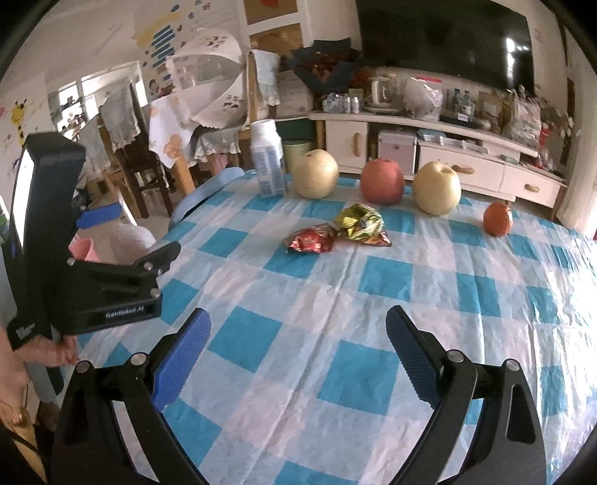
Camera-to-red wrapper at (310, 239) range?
10.2 inches.
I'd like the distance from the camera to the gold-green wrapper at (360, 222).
9.3 inches.
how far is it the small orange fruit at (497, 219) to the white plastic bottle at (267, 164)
14.6 inches.
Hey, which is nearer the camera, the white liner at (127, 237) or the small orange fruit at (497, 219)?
The small orange fruit.
